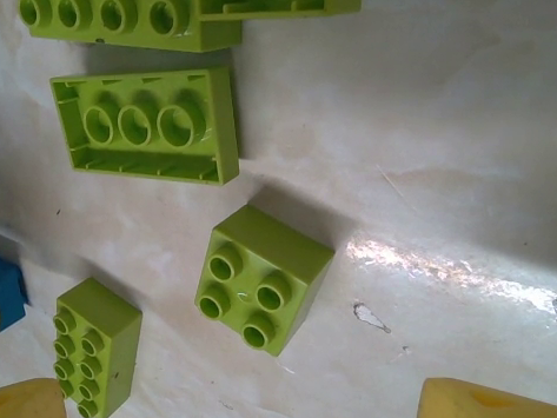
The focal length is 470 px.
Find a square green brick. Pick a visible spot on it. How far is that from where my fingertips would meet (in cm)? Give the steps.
Where the fingertips would meet: pixel (242, 401), depth: about 9.3 cm
Square green brick: pixel (263, 278), depth: about 12.8 cm
Forward = object depth - fingertip depth = 12.8 - 9.3 = 3.5 cm
Right of the fingertips: about 0.6 cm
Down from the fingertips: about -2.1 cm
Straight-line distance = sqrt(forward^2 + right^2 + down^2) = sqrt(3.5^2 + 0.6^2 + (-2.1)^2) = 4.1 cm
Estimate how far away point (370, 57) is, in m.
0.109
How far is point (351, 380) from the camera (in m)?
0.153
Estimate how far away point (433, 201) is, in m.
0.115
